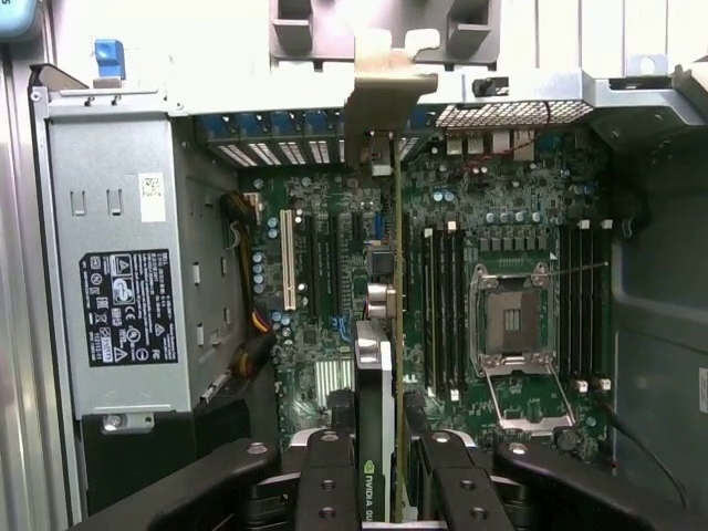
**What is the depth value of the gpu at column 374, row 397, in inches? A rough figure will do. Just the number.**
5

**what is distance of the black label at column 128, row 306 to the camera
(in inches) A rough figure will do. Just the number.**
9

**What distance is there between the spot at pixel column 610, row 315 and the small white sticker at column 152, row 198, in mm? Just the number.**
385

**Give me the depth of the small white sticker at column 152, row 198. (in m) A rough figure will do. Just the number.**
0.24

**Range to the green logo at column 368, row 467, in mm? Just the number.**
130

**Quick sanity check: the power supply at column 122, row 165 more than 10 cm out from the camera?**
yes

